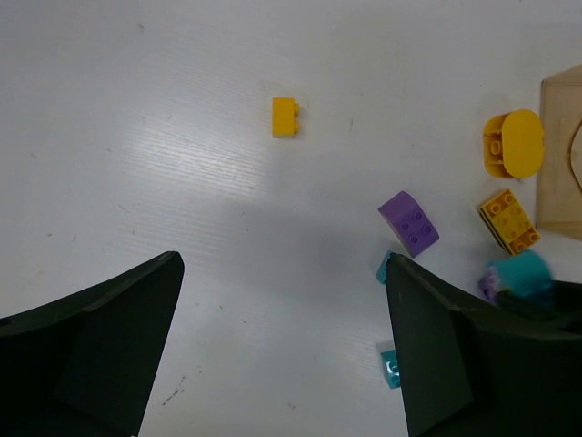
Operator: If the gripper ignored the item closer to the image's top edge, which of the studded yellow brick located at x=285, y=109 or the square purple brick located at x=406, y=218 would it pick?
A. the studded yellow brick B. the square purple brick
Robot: B.
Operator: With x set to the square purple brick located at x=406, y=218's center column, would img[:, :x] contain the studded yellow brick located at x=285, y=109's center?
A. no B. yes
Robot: B.
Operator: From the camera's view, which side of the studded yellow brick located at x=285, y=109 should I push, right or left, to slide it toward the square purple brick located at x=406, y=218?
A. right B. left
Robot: B.
